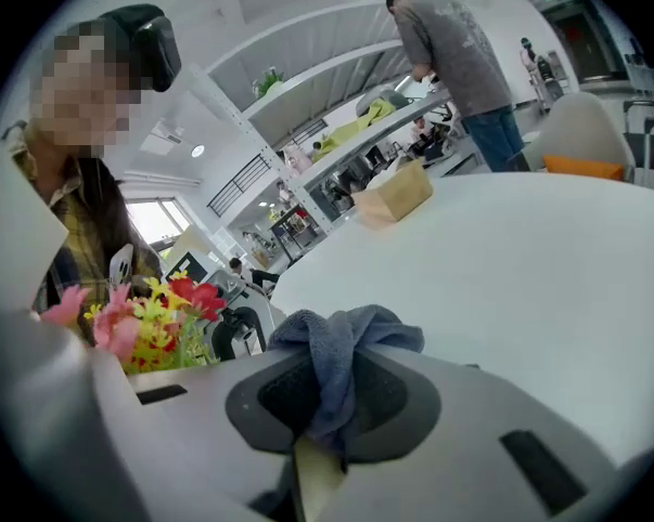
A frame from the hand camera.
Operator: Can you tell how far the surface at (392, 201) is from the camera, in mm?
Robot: 311 millimetres or so.
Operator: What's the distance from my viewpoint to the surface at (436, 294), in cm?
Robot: It's about 15 centimetres away.
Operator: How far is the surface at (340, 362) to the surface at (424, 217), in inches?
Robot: Around 11 inches, point to point.
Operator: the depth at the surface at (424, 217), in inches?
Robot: Depth: 11 inches.
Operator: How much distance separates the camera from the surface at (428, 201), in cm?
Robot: It's 30 centimetres away.
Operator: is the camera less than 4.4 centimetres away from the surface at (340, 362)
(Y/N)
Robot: N
